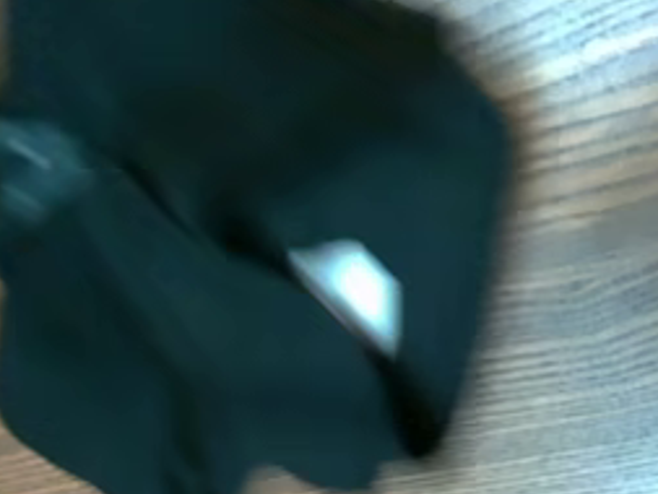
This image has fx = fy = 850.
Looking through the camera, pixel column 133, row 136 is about 0.33 meters away.
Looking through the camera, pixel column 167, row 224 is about 0.33 meters away.
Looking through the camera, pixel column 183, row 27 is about 0.31 meters away.
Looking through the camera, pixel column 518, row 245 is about 0.29 meters away.
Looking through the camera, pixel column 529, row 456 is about 0.31 meters away.
